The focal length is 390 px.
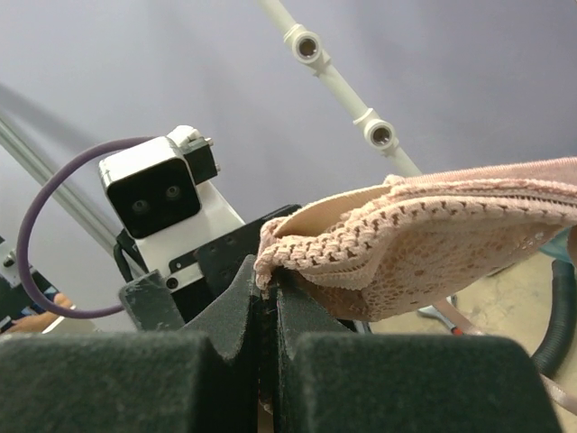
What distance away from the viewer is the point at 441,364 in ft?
0.108

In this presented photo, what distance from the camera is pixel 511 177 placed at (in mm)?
109

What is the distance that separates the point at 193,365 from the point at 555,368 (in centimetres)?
51.3

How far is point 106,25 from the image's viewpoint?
0.703m

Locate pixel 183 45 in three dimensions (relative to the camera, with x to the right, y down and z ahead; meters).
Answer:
(-0.193, -0.312, 0.709)

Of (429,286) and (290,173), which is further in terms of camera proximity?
(290,173)

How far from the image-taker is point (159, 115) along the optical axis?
0.745 m

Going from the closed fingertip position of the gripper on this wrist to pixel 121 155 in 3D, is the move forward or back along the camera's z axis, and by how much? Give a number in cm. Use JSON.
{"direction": "forward", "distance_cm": 4.9}

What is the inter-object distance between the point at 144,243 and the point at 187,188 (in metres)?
0.042

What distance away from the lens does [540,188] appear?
0.350ft

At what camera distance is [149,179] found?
19.4 cm

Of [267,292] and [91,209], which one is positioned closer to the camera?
[267,292]

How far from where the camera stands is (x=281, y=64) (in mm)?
712

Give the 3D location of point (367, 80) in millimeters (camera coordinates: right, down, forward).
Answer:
(142, -246, 720)

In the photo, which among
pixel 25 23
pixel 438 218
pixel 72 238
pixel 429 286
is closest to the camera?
pixel 438 218

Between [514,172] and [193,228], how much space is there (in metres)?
0.161

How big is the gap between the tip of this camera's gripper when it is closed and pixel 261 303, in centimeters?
4.9

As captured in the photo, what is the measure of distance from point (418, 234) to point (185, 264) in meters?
0.136

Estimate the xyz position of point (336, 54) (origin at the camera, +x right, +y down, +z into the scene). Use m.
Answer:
(0.085, -0.289, 0.709)

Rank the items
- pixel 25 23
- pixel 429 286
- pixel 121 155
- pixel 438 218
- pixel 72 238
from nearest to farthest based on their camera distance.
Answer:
pixel 438 218 < pixel 429 286 < pixel 121 155 < pixel 25 23 < pixel 72 238

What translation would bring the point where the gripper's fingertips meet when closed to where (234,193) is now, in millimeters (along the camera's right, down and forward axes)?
(-100, -63, 633)

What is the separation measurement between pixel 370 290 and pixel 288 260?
3.3 cm

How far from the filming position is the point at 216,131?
74.9cm

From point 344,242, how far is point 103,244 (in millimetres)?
808

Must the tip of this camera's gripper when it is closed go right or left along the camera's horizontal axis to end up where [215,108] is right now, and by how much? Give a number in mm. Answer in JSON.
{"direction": "left", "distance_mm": 131}

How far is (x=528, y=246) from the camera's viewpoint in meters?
0.119

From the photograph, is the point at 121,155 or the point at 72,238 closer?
the point at 121,155
